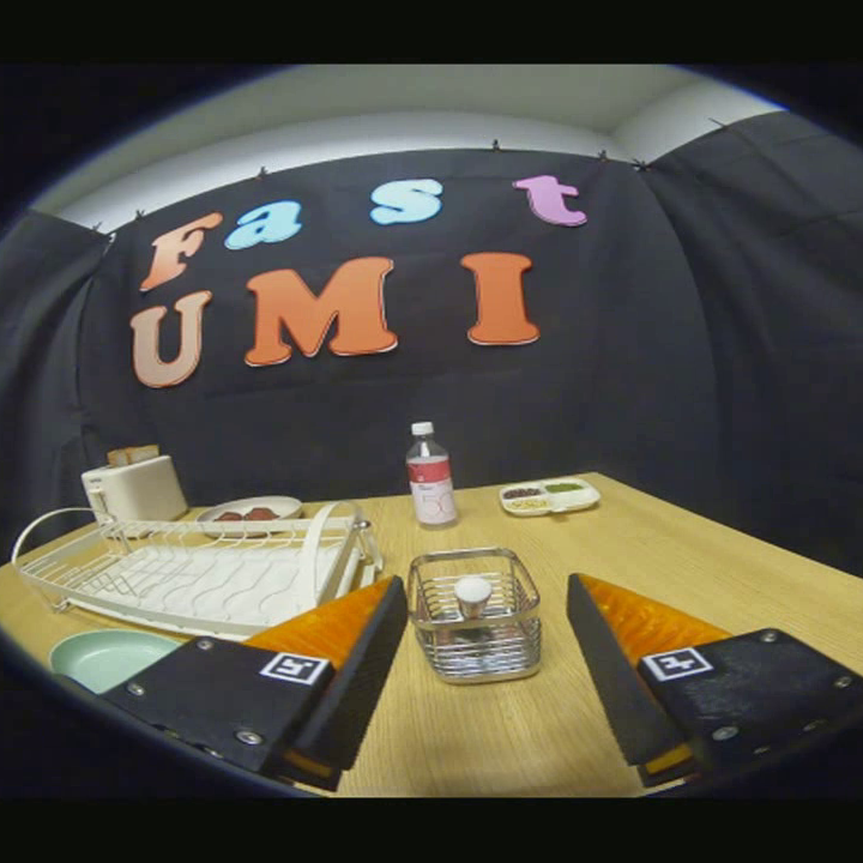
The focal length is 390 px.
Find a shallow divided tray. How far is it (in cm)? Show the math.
Pixel: (548, 494)
Edge pixels: (499, 502), (598, 492)
Size in pixels = √((598 - 499)² + (502 - 492)²) = 100 px
True size ≈ 16.1 cm
Distance from the camera = focal length · true size / size in pixels = 390 · 16.1 / 100 = 62.8 cm
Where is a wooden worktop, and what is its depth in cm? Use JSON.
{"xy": [753, 562], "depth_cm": 31.2}
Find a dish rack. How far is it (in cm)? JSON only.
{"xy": [199, 573], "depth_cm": 36.2}
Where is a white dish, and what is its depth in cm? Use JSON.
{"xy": [249, 512], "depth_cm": 62.1}
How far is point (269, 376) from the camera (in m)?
0.74
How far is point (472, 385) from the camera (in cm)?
78.2
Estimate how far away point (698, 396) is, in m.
0.81
